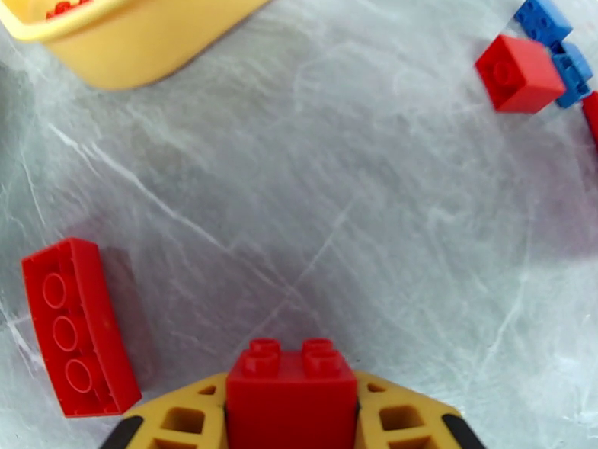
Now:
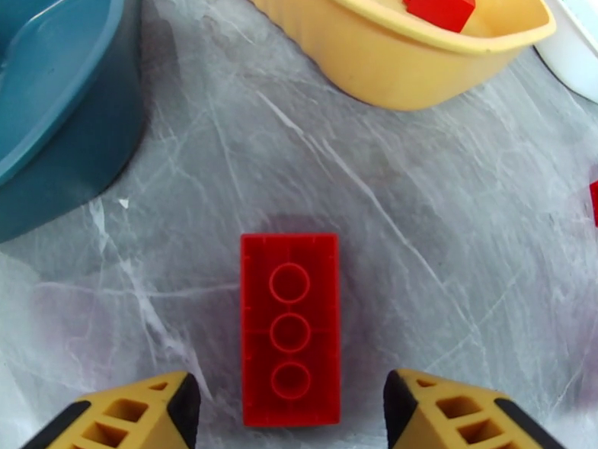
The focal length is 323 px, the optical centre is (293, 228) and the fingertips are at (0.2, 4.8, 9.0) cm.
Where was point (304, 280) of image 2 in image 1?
[62, 285]
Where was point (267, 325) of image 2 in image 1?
[50, 329]
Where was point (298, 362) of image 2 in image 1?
[77, 359]
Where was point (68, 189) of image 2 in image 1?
out of view
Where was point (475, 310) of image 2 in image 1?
[286, 268]
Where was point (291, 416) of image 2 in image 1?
[89, 408]
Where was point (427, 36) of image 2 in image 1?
[77, 20]
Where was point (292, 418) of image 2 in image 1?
[91, 409]
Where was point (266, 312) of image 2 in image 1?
[47, 319]
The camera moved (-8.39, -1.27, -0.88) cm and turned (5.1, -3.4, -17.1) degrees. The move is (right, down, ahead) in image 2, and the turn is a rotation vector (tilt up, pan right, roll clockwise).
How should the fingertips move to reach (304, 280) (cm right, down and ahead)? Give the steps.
Same point in image 1: (62, 285)
Lens distortion: too large to triangulate
Depth by eye ≈ 10.0 cm
Right of the camera = (x − centre x) × depth ÷ focal length = (304 − 293) × 10.0 ÷ 323 = 0.3 cm
Down from the camera = (y − centre y) × depth ÷ focal length = (280 − 228) × 10.0 ÷ 323 = 1.6 cm
Offset = (right, down, depth) − fingertips = (0.3, 1.6, 10.0) − (0.2, 4.8, 9.0) = (0.1, -3.2, 1.0) cm
If I closed now, would that point be between the fingertips? no
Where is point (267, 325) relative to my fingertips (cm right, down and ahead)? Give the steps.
Same point in image 1: (50, 329)
Lens distortion: too large to triangulate
Depth by eye ≈ 9.8 cm
Right of the camera = (x − centre x) × depth ÷ focal length = (267 − 293) × 9.8 ÷ 323 = -0.8 cm
Down from the camera = (y − centre y) × depth ÷ focal length = (325 − 228) × 9.8 ÷ 323 = 2.9 cm
Offset = (right, down, depth) − fingertips = (-0.8, 2.9, 9.8) − (0.2, 4.8, 9.0) = (-1.0, -1.9, 0.8) cm
If I closed now, would that point be between the fingertips? maybe
